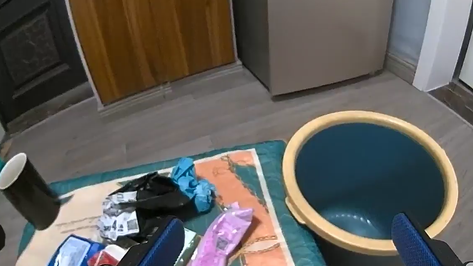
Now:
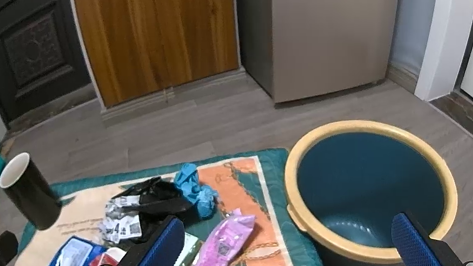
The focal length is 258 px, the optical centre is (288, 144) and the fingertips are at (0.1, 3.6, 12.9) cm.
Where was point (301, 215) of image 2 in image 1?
[299, 207]
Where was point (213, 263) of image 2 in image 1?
[211, 257]
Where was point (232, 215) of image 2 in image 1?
[230, 209]
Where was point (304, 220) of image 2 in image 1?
[303, 212]
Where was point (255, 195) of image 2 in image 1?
[253, 188]
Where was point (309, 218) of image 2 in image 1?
[307, 210]
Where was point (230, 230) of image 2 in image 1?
[228, 223]
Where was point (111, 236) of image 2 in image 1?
[108, 233]
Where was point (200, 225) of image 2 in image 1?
[198, 220]
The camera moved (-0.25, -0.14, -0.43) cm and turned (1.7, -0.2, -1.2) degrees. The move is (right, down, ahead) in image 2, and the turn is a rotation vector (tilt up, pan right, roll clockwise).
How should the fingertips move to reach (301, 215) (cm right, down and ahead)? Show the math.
In image 1: (299, 207)
Lens distortion: small
With the camera's turn undone = (299, 207) rotated by (-1.7, 0.2, 1.2) degrees = (299, 215)
Shift in x = 299 - 301 = -2 px, too small to triangulate
Estimated depth ≈ 29.8 cm
Right of the camera ≈ 1.5 cm
Down from the camera ≈ 8.4 cm
From the fingertips = (right, down, depth) - fingertips = (1.5, 8.4, 29.8) - (0.1, 3.6, 12.9) = (1.4, 4.8, 16.9) cm
Between the fingers? no
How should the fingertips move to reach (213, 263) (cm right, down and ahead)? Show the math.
In image 1: (211, 257)
Lens distortion: too large to triangulate
Estimated depth ≈ 26.2 cm
Right of the camera ≈ -8.6 cm
Down from the camera ≈ 13.5 cm
From the fingertips = (right, down, depth) - fingertips = (-8.6, 13.5, 26.2) - (0.1, 3.6, 12.9) = (-8.7, 9.9, 13.3) cm
Between the fingers? no
